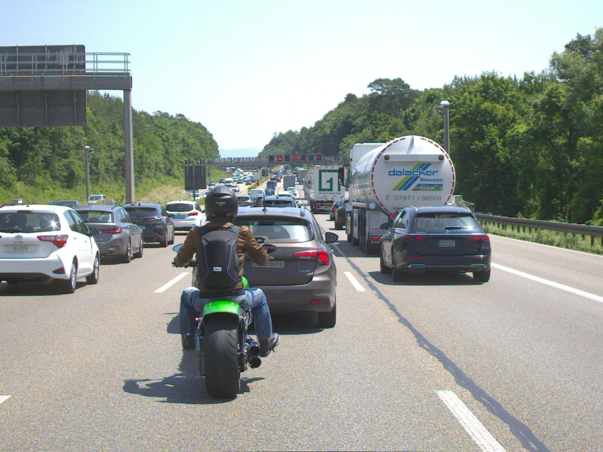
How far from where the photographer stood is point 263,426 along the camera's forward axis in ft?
29.2

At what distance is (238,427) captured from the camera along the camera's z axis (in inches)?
358

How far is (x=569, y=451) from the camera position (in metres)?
8.03

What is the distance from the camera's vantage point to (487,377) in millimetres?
11453

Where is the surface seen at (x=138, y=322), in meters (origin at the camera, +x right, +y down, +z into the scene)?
(-2.11, 1.24, 16.70)

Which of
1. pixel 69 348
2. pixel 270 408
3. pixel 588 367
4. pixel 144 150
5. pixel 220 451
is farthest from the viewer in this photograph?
pixel 144 150

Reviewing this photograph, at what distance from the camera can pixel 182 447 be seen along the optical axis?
26.7ft

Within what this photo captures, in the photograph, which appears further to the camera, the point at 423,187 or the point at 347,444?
the point at 423,187

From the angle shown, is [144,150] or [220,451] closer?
[220,451]

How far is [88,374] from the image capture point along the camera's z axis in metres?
11.6

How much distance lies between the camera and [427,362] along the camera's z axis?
12.4 m

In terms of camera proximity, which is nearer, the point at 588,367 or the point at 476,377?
the point at 476,377

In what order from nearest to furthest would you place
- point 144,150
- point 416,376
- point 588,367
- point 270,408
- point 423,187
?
point 270,408 → point 416,376 → point 588,367 → point 423,187 → point 144,150

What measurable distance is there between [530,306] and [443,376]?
26.7 feet

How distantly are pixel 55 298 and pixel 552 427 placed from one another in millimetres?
13026

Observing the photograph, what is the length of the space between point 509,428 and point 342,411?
52.0 inches

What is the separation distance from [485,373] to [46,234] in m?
11.4

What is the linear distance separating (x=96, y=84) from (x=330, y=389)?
54.5 m

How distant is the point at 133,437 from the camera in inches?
331

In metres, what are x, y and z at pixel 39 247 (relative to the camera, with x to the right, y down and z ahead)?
(-4.33, 0.36, 21.42)

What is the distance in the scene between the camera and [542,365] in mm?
12221

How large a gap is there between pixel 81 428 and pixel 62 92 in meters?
57.5

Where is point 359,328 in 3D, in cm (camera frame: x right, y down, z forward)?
(72, 126, 1598)
